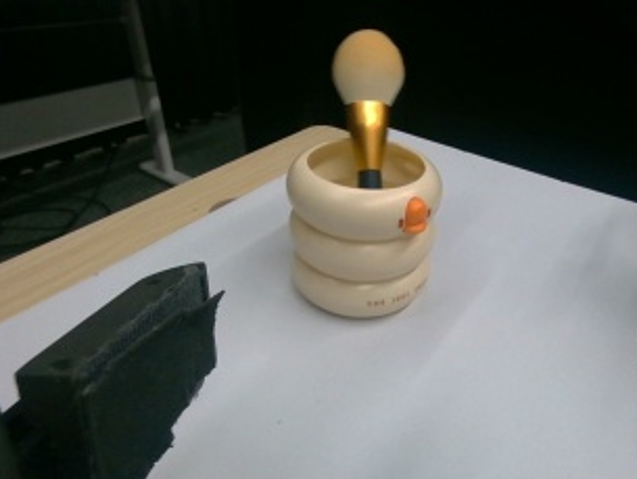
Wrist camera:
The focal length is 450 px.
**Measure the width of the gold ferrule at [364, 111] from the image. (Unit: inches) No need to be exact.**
1 inch

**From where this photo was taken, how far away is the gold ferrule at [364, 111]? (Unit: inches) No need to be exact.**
12 inches

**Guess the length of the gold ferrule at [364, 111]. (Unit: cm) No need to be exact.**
5 centimetres

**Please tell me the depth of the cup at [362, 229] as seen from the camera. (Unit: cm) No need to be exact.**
27 centimetres

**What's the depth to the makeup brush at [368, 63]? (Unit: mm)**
300 millimetres

